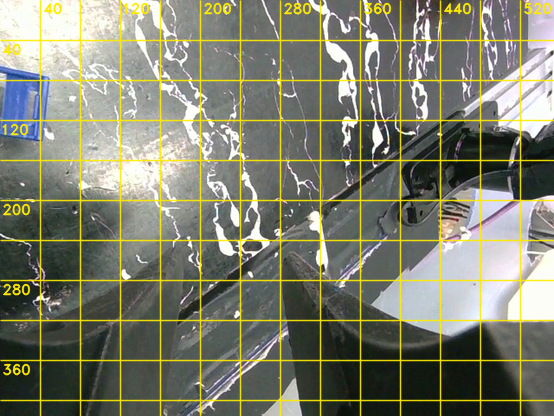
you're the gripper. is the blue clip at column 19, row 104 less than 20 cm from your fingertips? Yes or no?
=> yes
